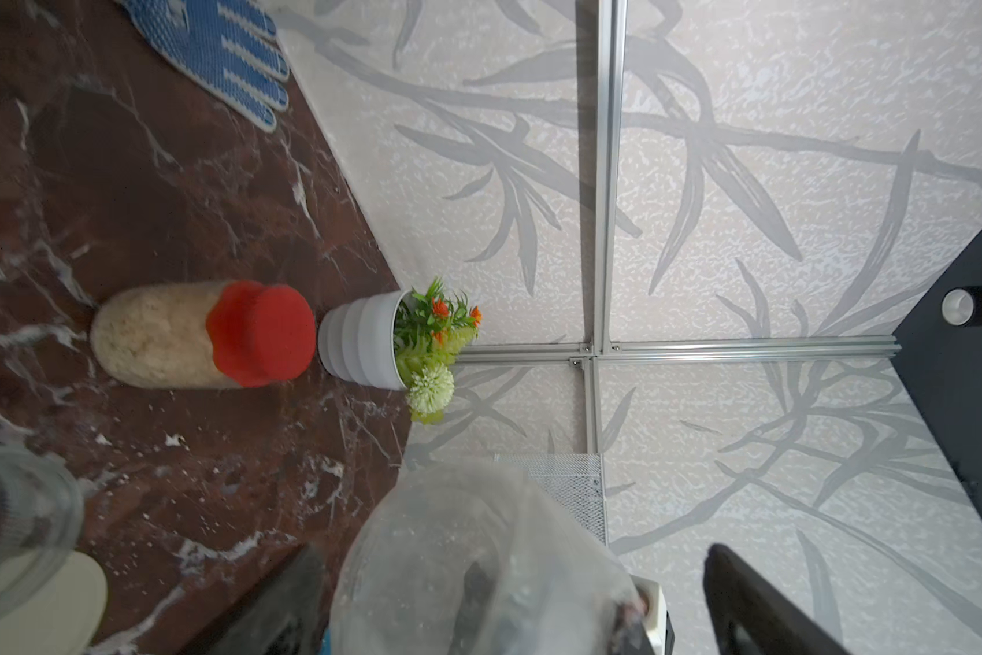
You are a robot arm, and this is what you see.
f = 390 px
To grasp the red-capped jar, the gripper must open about 2.8 inches.
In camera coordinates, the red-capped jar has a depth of 10.0 inches.
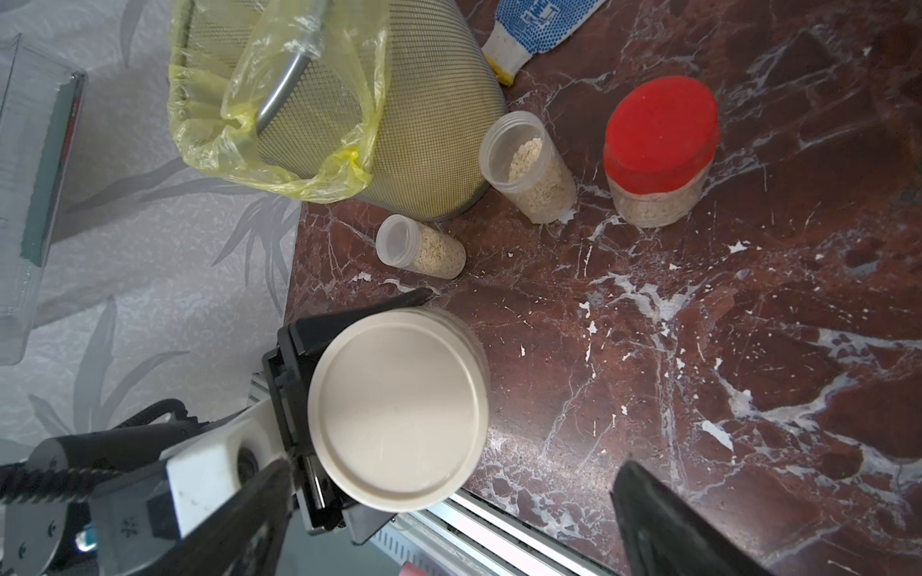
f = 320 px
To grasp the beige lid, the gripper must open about 3.1 inches.
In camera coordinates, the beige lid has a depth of 5.6 inches.
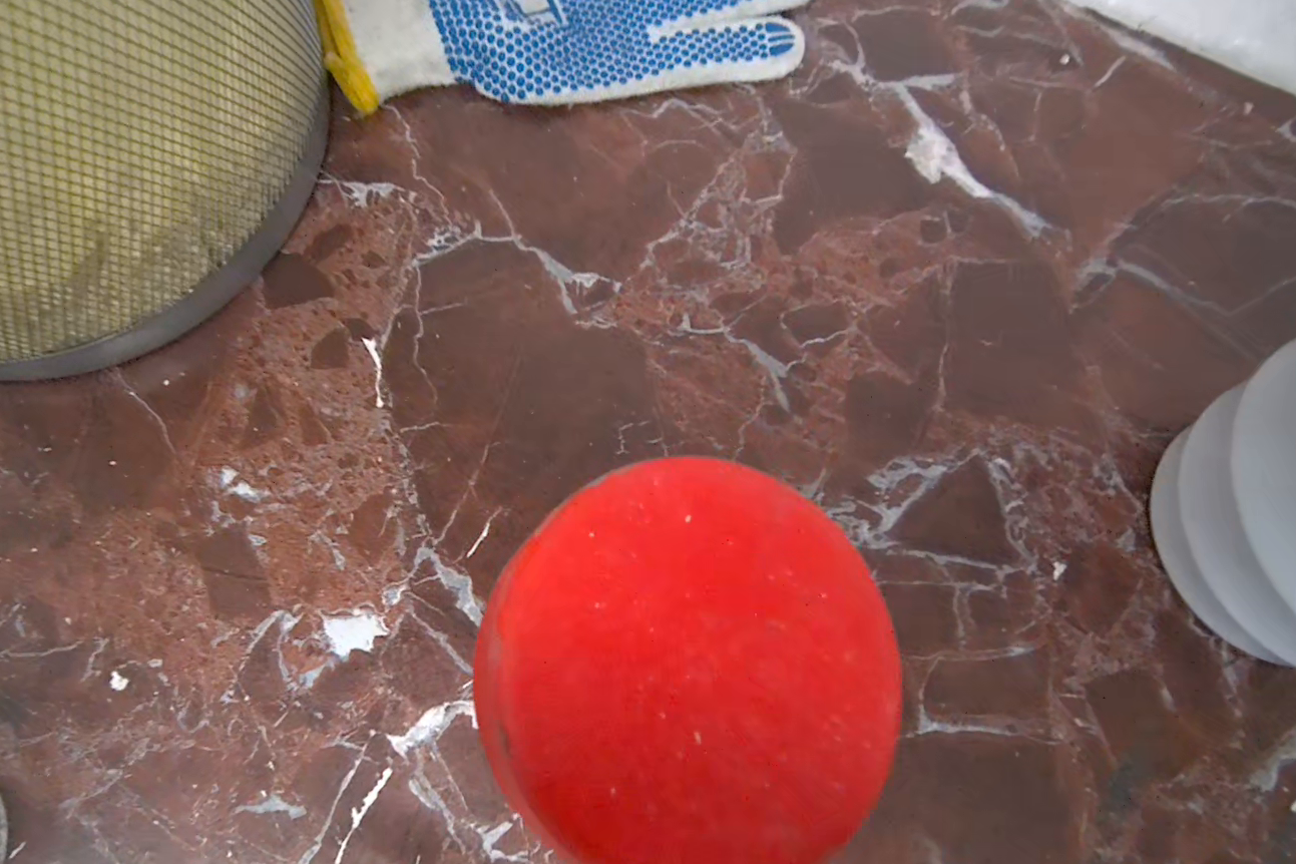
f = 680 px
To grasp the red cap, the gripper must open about 2.5 inches.
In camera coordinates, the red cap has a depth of 4.1 inches.
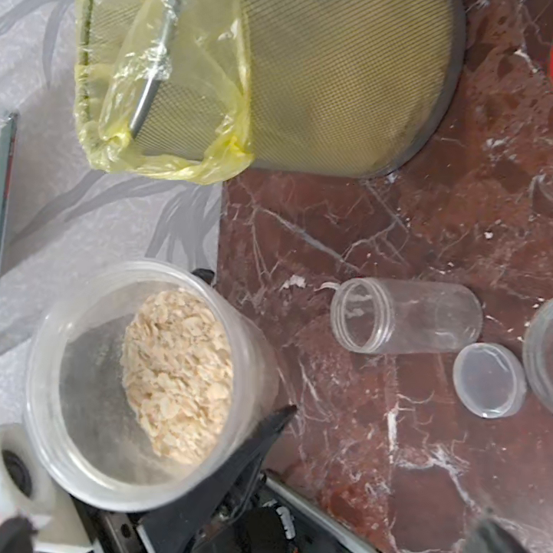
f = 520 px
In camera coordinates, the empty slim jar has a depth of 15.0 inches.
